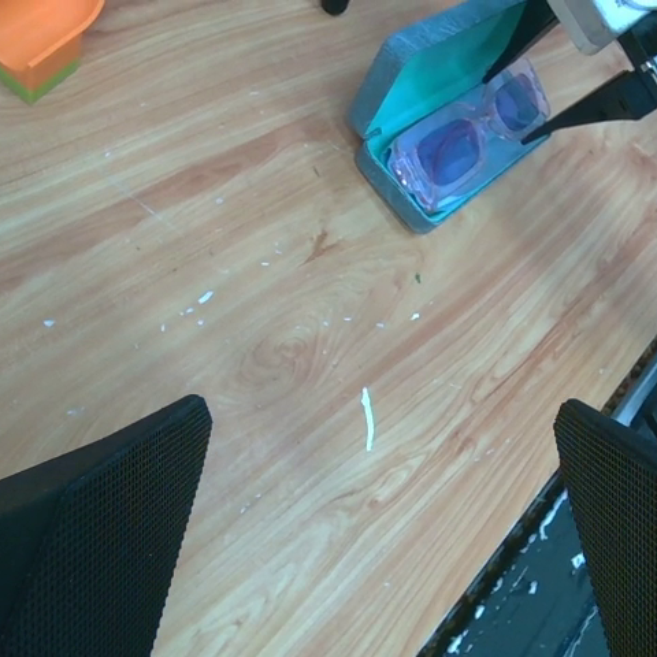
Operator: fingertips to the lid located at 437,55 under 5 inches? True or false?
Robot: false
